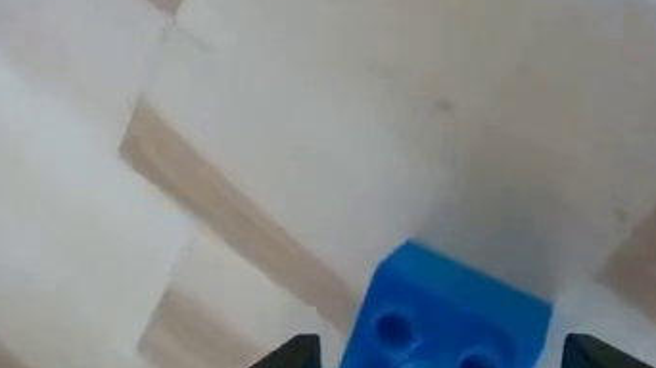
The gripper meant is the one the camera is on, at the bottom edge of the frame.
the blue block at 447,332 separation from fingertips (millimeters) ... 5
